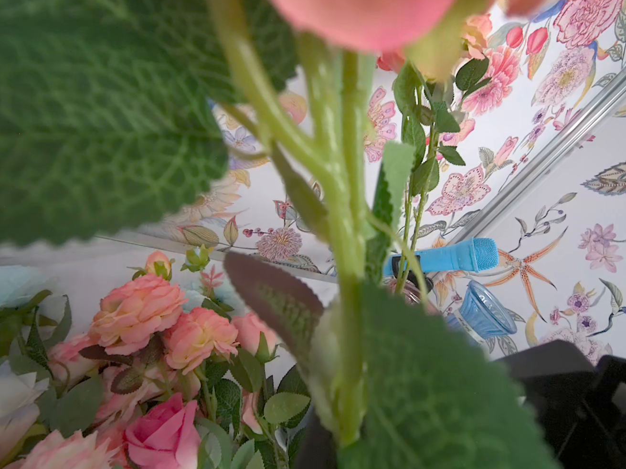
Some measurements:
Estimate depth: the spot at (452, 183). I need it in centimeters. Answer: approx. 68.4 centimeters
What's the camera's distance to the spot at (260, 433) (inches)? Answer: approx. 14.0 inches
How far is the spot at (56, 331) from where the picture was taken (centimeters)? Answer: approx. 31.9 centimeters
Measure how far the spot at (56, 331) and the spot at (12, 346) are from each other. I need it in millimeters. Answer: approx. 37 millimeters
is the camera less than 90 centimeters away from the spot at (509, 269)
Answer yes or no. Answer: yes
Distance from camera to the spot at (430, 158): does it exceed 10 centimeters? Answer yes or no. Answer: yes
